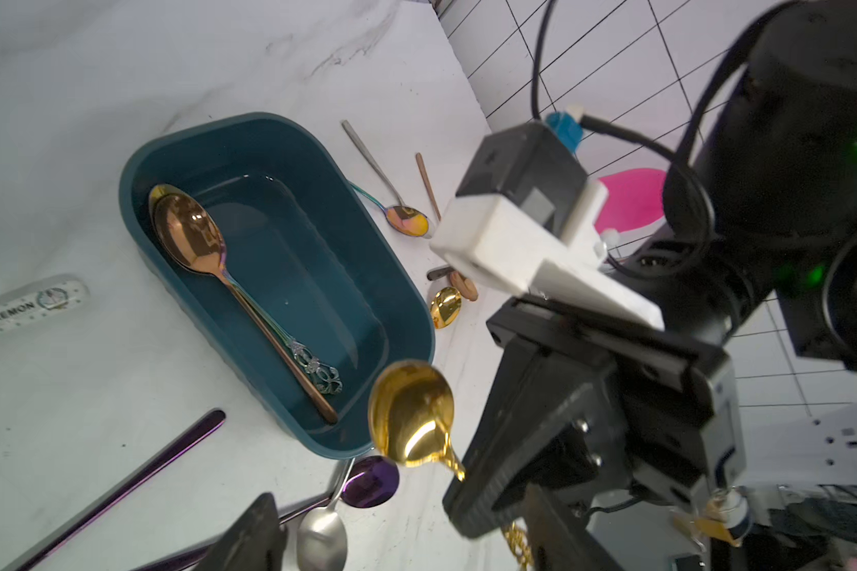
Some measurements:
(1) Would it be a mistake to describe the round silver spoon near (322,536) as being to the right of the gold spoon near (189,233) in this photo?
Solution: no
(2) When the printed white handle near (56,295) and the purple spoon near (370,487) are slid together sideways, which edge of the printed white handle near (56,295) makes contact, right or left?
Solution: right
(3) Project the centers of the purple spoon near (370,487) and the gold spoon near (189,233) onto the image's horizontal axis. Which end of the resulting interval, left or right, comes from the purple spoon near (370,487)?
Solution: right
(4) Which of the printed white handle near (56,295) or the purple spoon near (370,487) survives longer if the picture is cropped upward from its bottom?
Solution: the printed white handle
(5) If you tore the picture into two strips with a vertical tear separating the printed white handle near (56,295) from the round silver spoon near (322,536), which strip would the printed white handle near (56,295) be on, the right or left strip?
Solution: left
